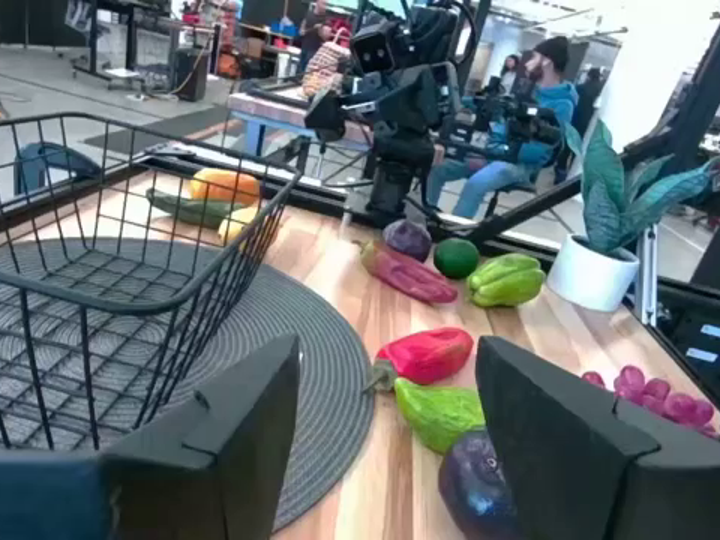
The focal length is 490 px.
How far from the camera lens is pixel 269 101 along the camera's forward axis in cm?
179.3

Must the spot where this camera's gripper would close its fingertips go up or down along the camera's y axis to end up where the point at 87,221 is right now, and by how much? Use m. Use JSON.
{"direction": "up", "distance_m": 0.072}

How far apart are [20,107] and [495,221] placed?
14.120 feet

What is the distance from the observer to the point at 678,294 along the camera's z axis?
0.704 meters

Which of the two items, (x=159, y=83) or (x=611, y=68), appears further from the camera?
(x=159, y=83)

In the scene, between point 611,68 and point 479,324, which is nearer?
point 479,324

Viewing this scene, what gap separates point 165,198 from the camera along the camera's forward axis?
564 millimetres

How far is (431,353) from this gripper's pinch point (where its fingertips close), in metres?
0.282

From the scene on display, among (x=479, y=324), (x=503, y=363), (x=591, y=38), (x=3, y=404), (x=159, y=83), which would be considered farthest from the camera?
(x=159, y=83)

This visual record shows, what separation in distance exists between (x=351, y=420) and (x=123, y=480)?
31.2 cm

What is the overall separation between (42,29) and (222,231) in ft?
19.910

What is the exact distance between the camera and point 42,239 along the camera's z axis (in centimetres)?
45.4

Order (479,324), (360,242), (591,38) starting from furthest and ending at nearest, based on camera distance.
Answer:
(591,38)
(360,242)
(479,324)

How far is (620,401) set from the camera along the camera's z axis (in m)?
0.075

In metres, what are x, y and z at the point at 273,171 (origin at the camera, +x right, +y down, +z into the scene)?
(-0.147, -0.167, 0.826)

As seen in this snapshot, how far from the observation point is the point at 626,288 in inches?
25.79

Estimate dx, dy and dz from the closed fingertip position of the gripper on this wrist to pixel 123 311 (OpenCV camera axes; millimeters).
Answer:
(-97, -5, 70)

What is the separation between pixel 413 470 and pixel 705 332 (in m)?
0.635

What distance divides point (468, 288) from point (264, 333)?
0.932 ft

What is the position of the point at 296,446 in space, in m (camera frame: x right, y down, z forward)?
(-0.040, 0.110, 0.301)

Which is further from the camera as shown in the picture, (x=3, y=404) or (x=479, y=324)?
(x=479, y=324)

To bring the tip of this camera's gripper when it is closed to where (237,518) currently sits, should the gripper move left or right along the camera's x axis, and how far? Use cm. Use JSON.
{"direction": "left", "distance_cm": 2.5}

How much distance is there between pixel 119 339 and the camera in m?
0.348

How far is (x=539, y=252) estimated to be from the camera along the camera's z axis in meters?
0.750

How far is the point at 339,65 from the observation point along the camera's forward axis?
1.954 m

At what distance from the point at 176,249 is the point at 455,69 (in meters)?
0.379

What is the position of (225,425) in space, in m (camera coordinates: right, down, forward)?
(-0.018, 0.021, 0.064)
